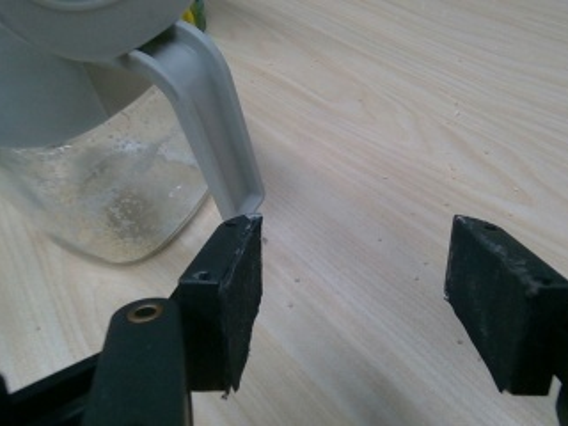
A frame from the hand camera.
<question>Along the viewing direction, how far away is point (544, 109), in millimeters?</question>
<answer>219</answer>
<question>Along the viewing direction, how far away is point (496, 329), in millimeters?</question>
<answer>75</answer>
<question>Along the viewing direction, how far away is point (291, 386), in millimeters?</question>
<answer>136</answer>
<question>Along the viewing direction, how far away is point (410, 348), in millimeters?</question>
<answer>139</answer>
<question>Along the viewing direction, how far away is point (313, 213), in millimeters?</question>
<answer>184</answer>
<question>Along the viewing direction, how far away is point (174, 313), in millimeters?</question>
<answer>68</answer>
